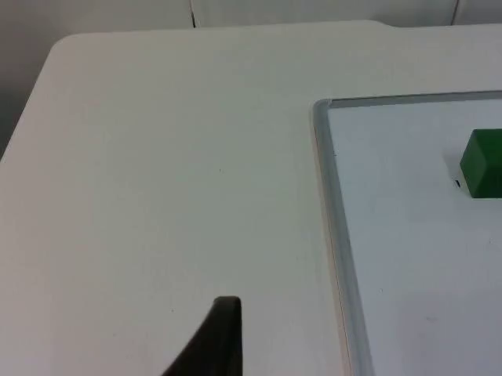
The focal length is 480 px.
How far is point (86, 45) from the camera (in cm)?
71.5
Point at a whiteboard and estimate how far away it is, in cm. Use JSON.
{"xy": [417, 244], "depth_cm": 45.6}
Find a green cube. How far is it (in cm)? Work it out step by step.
Location: (481, 160)
Opposite edges: (481, 129), (481, 197)
Span in the image = 197 − 129 = 68 px
True span ≈ 6.7 cm
Distance from the camera = focal length × true span ÷ span in the image = 480 × 6.7 ÷ 68 = 47.3 cm
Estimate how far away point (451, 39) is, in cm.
68.1
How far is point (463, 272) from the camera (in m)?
0.434
